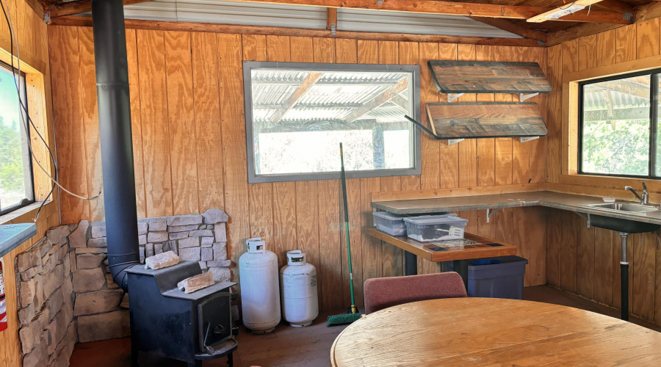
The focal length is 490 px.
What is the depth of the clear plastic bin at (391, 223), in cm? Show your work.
Edge pixels: (373, 225), (405, 225)
Real size ≈ 25.9 cm
Size in pixels = 405 - 373 = 32 px
Distance from the camera = focal length * real size / size in pixels = 490 * 25.9 / 32 = 396.6 cm
